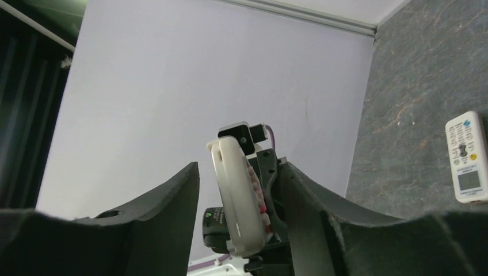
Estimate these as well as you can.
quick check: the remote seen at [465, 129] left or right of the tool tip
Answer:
right
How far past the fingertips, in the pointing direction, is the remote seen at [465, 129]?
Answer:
6.3 inches
